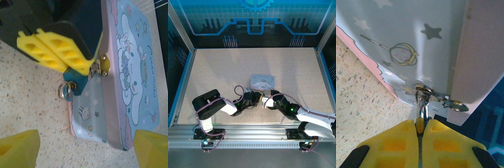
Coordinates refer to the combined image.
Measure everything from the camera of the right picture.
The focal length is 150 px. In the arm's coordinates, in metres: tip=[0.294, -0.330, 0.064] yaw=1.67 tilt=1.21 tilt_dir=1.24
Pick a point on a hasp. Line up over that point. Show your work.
Hasp: pixel (424, 91)
Spot straight below the gripper: (350, 99)
Offset right in the picture ≈ 0.023 m
Offset up in the picture ≈ 0.006 m
Picture right, in the arm's axes = (cos(yaw), sin(yaw)) = (cos(1.67), sin(1.67)) = (-0.099, 0.995)
Picture up, in the arm's axes = (-sin(yaw), cos(yaw)) = (-0.995, -0.099)
Move = offset right × picture right + offset up × picture up = 0.023 × (-0.099, 0.995) + 0.006 × (-0.995, -0.099) = (-0.008, 0.022) m
New position = tip + move = (0.294, -0.330) + (-0.008, 0.022) = (0.286, -0.308) m
Length of the move = √((-0.008)² + 0.022²) = 0.023 m
Lined up already (within 0.02 m)? 0.023 ≥ 0.02, so no
